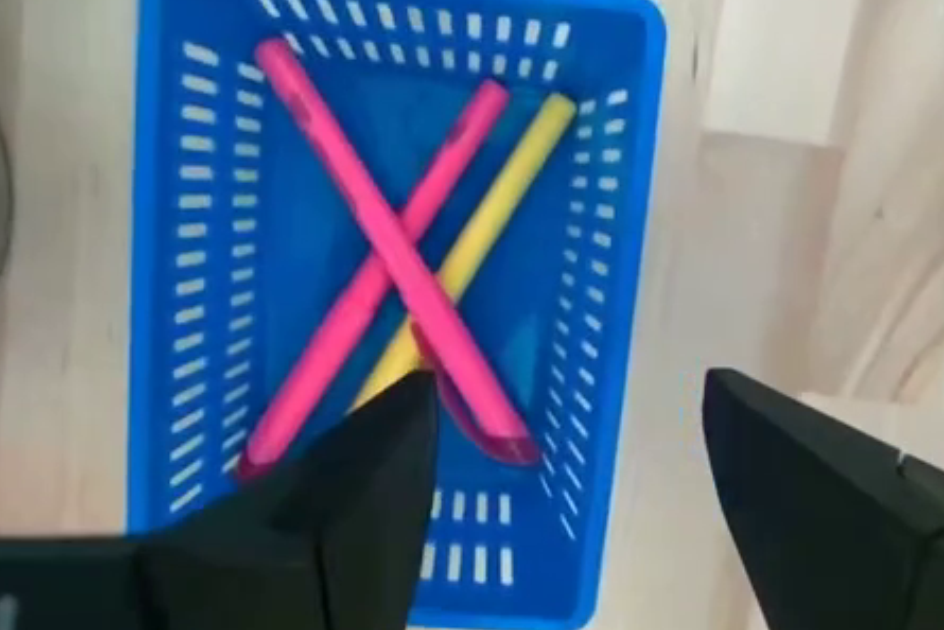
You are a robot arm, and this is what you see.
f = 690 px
What's the along-axis gap between the gripper tips and the blue slotted plastic tray at 206,151? Use a full sentence.
Answer:
Depth-wise, along the approach, the blue slotted plastic tray at 206,151 lies in front of the fingers by 73 millimeters.
which way to nudge the arm for the blue slotted plastic tray at 206,151, left or right
Use a full sentence.
Answer:
Relative to the end effector, the blue slotted plastic tray at 206,151 falls on the left.
